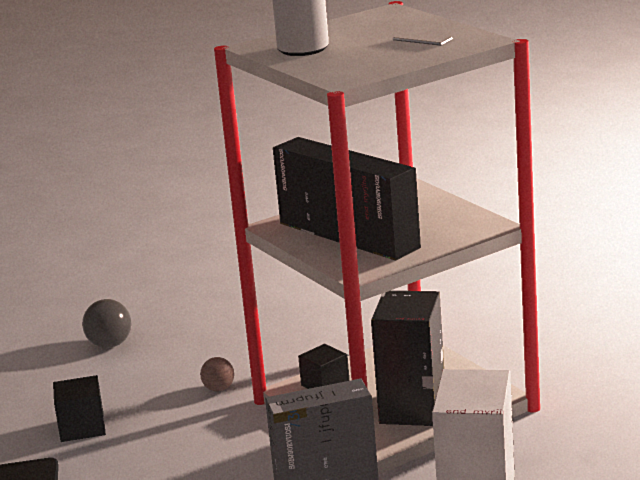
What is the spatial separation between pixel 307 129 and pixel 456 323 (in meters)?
0.784

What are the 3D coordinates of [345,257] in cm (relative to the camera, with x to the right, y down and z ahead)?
(2.5, 1.7, 155.1)

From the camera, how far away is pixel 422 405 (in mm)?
1708

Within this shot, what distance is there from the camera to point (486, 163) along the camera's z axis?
246.2 centimetres

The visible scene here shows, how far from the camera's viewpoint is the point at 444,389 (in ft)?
4.907

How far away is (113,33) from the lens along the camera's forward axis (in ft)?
10.910

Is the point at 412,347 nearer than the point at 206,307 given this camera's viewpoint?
Yes

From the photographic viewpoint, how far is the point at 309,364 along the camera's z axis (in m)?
1.795

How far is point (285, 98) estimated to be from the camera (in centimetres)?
283.6

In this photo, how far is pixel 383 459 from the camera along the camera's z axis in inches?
65.48

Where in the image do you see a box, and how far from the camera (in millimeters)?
(372, 197), 1618 millimeters

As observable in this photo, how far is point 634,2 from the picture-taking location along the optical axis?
321.3 cm

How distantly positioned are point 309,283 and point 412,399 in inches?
17.17

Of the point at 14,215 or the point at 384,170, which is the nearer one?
the point at 384,170

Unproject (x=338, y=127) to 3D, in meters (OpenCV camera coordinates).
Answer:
(0.017, -0.106, 1.497)

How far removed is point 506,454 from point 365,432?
0.134 meters

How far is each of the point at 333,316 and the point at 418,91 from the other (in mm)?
884
